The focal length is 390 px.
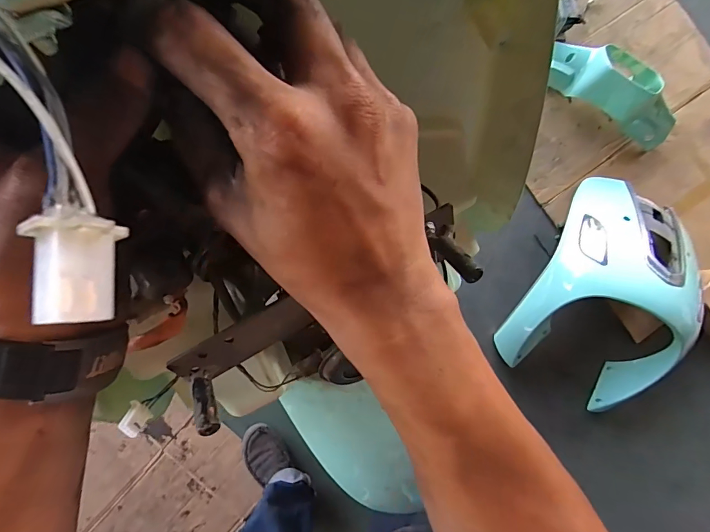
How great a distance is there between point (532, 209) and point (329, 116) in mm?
1165

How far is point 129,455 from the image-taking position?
102.2cm

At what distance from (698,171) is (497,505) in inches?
60.64

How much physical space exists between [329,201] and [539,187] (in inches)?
47.70

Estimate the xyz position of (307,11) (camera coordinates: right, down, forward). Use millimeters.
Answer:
(-15, -81, 124)

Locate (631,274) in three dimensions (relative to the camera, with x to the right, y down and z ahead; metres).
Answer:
(0.680, 0.019, 0.964)

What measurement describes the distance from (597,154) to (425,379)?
4.276 ft

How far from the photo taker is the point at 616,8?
48.10 inches

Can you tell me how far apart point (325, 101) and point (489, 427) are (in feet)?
0.481

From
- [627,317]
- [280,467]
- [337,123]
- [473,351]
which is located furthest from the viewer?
[627,317]

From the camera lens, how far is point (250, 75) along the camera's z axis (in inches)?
4.47

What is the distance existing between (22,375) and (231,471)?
106.6 centimetres

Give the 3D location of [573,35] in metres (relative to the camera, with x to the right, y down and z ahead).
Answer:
(0.638, -0.674, 1.140)

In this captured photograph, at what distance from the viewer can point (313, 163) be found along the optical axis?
4.70 inches

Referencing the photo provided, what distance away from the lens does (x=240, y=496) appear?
104.6 centimetres

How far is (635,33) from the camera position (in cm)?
122.2

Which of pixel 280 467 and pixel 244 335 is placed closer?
pixel 244 335

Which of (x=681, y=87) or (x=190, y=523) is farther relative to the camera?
(x=681, y=87)

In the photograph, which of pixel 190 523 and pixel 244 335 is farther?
pixel 190 523

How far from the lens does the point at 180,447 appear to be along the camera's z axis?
103.5cm

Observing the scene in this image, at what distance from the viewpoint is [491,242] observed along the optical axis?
3.723 feet

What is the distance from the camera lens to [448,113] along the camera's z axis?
32.9cm

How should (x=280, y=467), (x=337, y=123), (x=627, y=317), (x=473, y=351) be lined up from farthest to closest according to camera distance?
(x=627, y=317) → (x=280, y=467) → (x=473, y=351) → (x=337, y=123)
